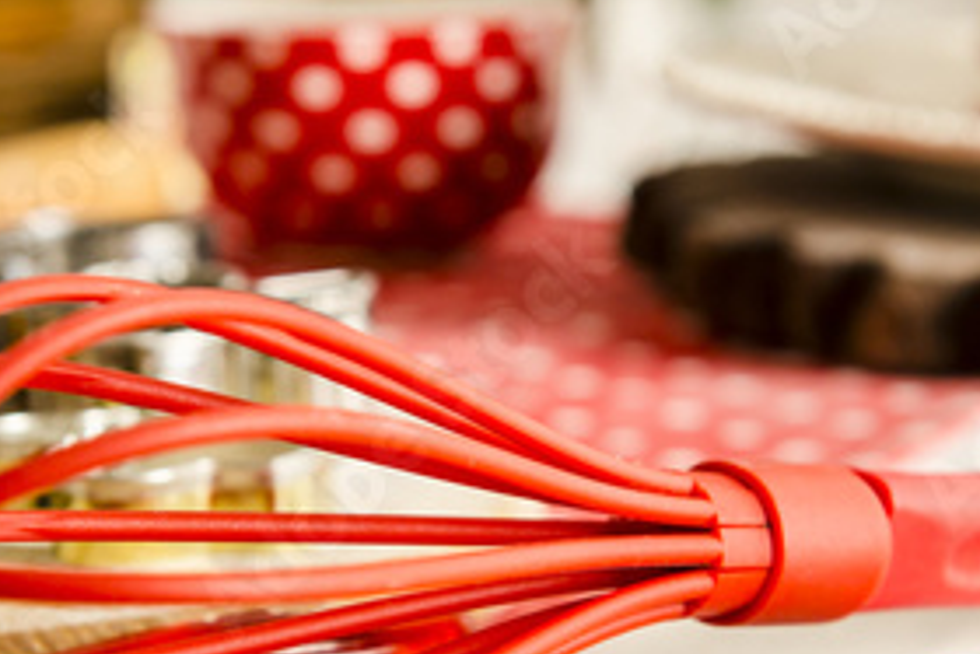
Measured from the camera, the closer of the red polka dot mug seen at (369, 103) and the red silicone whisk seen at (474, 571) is the red silicone whisk.
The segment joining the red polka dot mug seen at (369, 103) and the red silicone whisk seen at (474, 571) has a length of 16.9 in.
